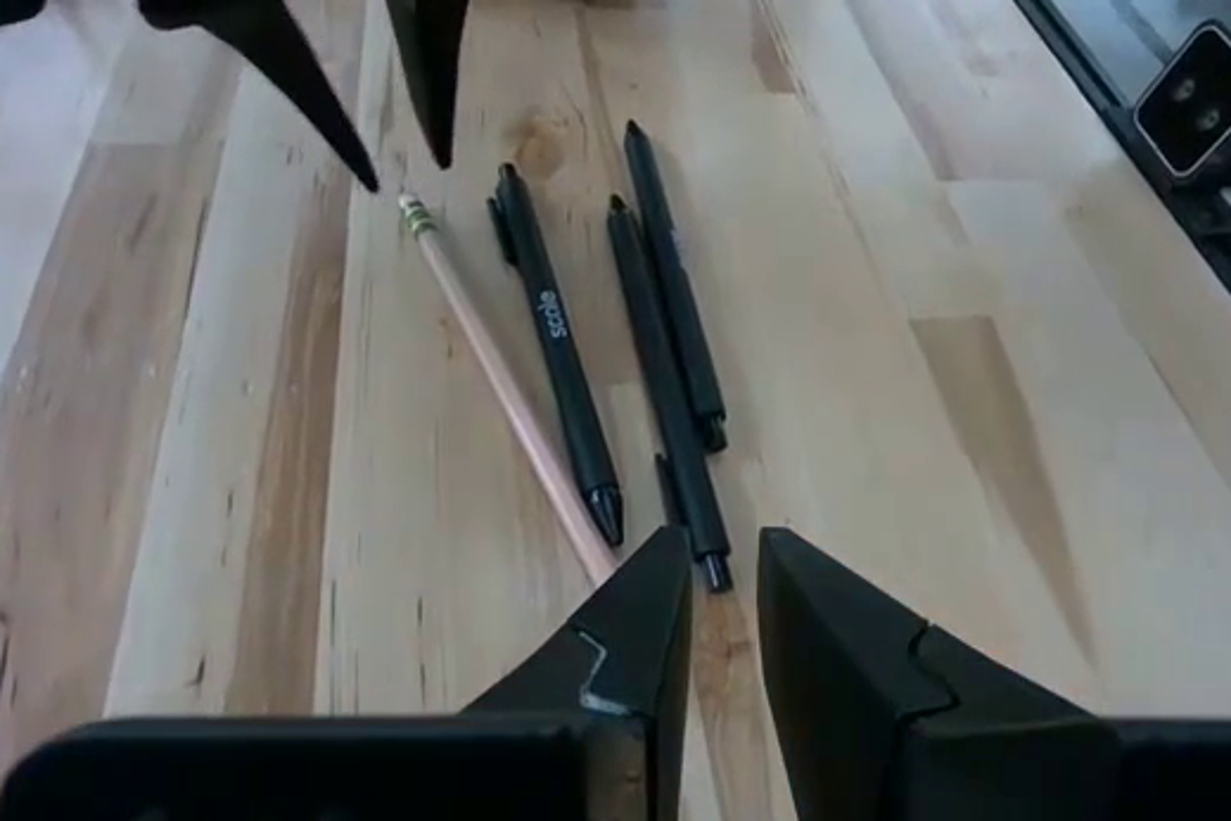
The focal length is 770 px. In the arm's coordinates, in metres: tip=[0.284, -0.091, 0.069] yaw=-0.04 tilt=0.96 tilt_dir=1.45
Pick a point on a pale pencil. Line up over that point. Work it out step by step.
Pale pencil: pixel (591, 546)
Spot straight below the gripper: (675, 718)
Offset right in the image ≈ -0.021 m
Offset up in the image ≈ 0.041 m
Image right, in the arm's axes = (cos(yaw), sin(yaw)) = (cos(-0.04), sin(-0.04)) = (0.999, -0.040)
Image up, in the arm's axes = (-sin(yaw), cos(yaw)) = (0.040, 0.999)
Move = offset right × image right + offset up × image up = -0.021 × (0.999, -0.040) + 0.041 × (0.040, 0.999) = (-0.019, 0.042) m
New position = tip + move = (0.284, -0.091) + (-0.019, 0.042) = (0.265, -0.049) m
Distance to move = √((-0.019)² + 0.042²) = 0.046 m
Already lined up (within 0.02 m)? 0.046 ≥ 0.02, so no
